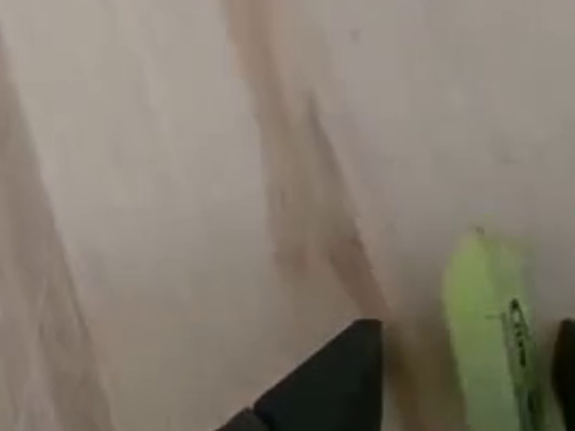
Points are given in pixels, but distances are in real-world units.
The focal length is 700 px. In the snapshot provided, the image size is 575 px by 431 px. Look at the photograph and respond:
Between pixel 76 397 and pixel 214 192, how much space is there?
0.119 ft

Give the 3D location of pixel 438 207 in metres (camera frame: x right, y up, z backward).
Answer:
(0.022, 0.001, -0.101)

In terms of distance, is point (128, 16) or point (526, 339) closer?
point (526, 339)

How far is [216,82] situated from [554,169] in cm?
5.2

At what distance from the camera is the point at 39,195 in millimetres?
112

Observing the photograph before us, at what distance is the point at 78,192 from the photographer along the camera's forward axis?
0.363 ft

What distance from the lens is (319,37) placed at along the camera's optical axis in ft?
0.35

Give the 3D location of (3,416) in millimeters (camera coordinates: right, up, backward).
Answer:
(-41, -30, -110)

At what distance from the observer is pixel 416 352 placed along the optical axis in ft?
0.33

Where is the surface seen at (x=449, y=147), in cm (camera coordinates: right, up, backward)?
(2.4, 1.0, -10.2)

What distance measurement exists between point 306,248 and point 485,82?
0.04 metres

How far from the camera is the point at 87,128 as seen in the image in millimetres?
111

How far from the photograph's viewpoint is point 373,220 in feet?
0.34

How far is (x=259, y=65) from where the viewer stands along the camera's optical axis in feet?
0.35

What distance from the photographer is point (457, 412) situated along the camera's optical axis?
3.86 inches

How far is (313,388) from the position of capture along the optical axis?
8.1 cm

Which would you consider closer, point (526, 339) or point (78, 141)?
point (526, 339)

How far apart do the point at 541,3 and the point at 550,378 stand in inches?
2.22

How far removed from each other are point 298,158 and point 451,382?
0.131ft
